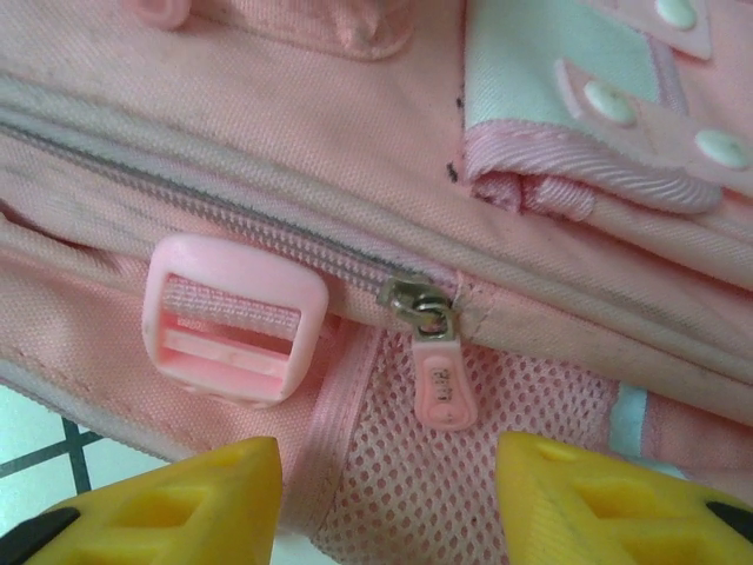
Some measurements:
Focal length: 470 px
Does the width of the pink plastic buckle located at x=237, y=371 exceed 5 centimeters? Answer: no
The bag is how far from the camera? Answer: 8.4 centimeters
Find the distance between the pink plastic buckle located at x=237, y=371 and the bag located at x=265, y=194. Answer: 3.4 centimeters
